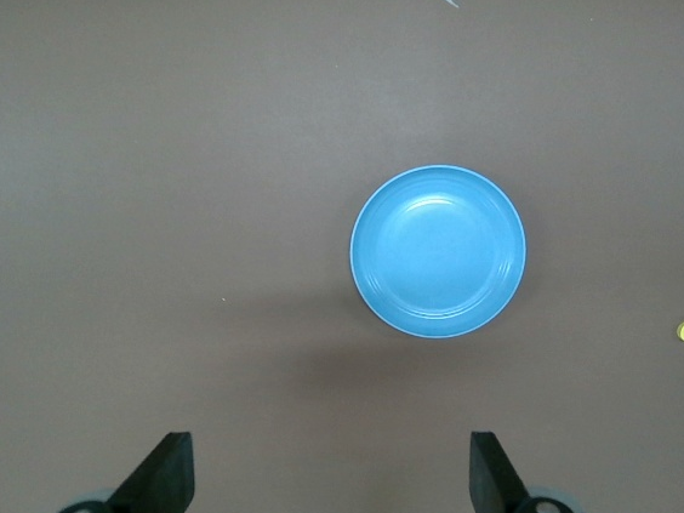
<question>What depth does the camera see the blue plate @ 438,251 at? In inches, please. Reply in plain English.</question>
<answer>The z-distance from the camera to the blue plate @ 438,251 is 21.4 inches.</answer>
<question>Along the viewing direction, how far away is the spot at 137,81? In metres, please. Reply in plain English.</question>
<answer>The z-distance from the camera to the spot at 137,81 is 0.546 metres.</answer>
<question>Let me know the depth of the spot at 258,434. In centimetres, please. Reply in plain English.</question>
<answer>The camera sees the spot at 258,434 at a depth of 59.6 centimetres.</answer>
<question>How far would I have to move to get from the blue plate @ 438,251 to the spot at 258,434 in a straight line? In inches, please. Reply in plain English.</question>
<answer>As the crow flies, the blue plate @ 438,251 to the spot at 258,434 is 12.7 inches.</answer>
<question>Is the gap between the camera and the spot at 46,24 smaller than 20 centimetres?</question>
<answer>No.</answer>
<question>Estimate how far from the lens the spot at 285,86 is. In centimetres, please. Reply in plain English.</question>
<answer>Relative to the camera, the spot at 285,86 sits at a depth of 53.6 centimetres.</answer>
